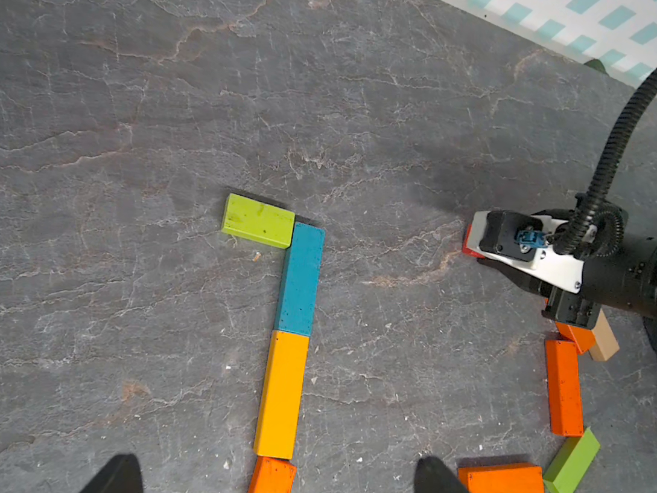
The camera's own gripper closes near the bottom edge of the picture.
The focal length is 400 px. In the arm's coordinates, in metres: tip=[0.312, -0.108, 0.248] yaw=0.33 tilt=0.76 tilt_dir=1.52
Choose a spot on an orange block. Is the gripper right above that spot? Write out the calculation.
Orange block: at (271, 486)
Where the gripper would land: (173, 391)
Gap right in the picture ≈ 0.075 m
Gap up in the picture ≈ -0.066 m
Picture right, in the arm's axes = (cos(yaw), sin(yaw)) = (cos(0.33), sin(0.33)) = (0.946, 0.324)
Picture up, in the arm's axes = (-sin(yaw), cos(yaw)) = (-0.324, 0.946)
Move = gap right × picture right + gap up × picture up = 0.075 × (0.946, 0.324) + (-0.066) × (-0.324, 0.946) = (0.092, -0.038) m
Target = tip + move = (0.312, -0.108) + (0.092, -0.038) = (0.404, -0.146) m
Distance to move = √(0.092² + (-0.038)²) = 0.100 m
Lined up (within 0.02 m)? 0.100 ≥ 0.02, so no
